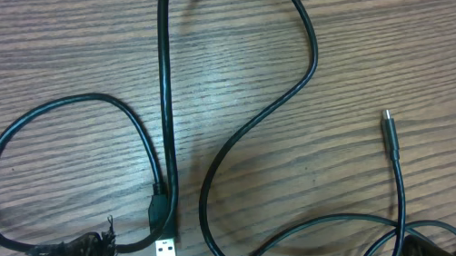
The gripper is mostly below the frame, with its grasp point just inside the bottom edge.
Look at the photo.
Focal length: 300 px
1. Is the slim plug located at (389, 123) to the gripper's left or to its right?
right
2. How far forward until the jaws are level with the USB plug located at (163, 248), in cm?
6.8
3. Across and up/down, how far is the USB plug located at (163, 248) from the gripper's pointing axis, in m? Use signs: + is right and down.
(-0.059, 0.067)
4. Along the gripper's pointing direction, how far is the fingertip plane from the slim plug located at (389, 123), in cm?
12.2
